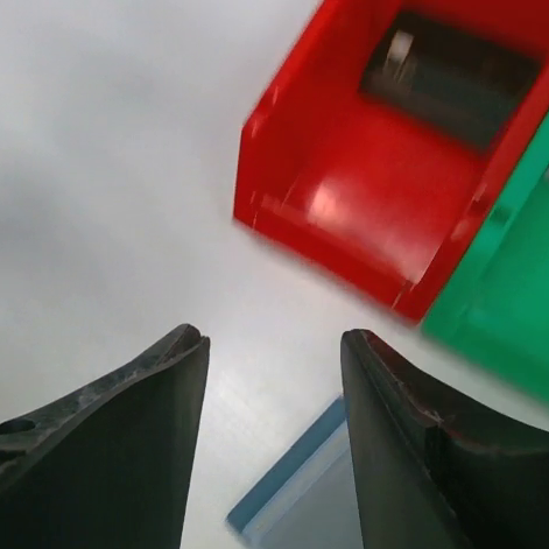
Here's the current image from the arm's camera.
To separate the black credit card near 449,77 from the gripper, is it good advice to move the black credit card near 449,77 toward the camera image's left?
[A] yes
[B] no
[B]
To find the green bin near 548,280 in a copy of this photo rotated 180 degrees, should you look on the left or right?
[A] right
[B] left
[B]
